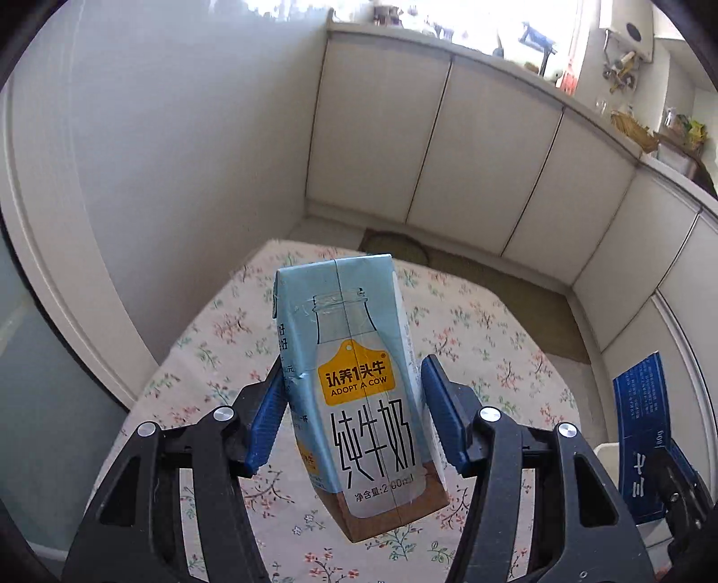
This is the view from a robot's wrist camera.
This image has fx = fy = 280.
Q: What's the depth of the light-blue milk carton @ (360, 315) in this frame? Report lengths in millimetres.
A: Its depth is about 106 mm.
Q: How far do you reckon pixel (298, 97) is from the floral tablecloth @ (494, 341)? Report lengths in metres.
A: I'd say 0.798 m.
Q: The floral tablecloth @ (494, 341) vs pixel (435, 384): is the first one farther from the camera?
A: Yep
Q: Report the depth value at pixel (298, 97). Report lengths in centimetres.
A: It's roughly 64.9 cm from the lens.
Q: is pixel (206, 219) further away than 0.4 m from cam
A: Yep
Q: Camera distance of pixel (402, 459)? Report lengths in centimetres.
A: Somewhere near 9.4 cm.
